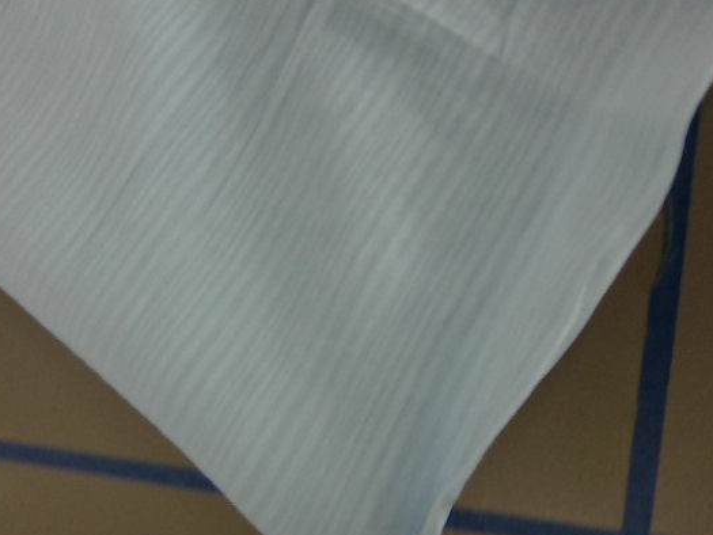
(1) Would the spot at x=306, y=122 be more than 500 mm from the camera in this shot? Return JSON.
Solution: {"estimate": false}
(2) how far away is the spot at x=447, y=212 from the camera in this shot
Measure in millimetres. Return JSON.
Solution: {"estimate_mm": 234}
(3) From this vantage point, how far off is the spot at x=338, y=384? Measure in millimetres. Return JSON.
Solution: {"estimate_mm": 239}
(4) What is the distance between the camera and the spot at x=342, y=460? Measure in millimetres. Return JSON.
Solution: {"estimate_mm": 235}
